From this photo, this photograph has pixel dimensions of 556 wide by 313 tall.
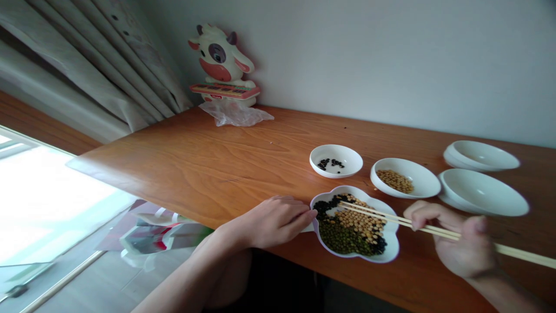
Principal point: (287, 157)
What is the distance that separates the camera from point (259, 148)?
1.342 ft

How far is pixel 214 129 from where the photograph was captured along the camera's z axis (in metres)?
0.491

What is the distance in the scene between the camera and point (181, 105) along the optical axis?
0.565 meters

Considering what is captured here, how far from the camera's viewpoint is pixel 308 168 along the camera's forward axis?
35.3 cm

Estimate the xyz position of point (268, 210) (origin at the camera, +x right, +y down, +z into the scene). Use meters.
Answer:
(-0.030, 0.109, 0.208)

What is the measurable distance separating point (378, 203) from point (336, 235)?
0.107 metres

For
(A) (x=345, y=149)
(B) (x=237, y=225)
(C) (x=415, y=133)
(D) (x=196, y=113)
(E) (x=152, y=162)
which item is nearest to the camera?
(B) (x=237, y=225)

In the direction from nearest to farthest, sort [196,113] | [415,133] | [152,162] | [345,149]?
[345,149], [152,162], [415,133], [196,113]

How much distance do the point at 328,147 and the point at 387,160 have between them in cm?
13.3

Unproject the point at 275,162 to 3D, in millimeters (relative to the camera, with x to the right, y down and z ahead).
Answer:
(-37, 20, 366)

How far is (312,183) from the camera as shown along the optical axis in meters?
0.319

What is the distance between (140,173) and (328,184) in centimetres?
47.1

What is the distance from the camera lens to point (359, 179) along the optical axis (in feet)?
1.078

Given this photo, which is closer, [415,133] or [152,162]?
[152,162]

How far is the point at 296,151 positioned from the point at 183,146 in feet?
1.138

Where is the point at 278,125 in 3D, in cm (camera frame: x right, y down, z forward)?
(-3.8, -15.8, 50.4)

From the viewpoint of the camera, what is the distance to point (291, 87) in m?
0.530

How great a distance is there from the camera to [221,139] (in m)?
0.440

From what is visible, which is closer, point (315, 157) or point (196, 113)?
point (315, 157)

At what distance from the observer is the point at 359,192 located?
269mm

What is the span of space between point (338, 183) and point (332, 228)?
12.9cm

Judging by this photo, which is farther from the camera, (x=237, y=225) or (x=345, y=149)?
(x=345, y=149)

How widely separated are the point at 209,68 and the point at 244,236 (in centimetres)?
69.3
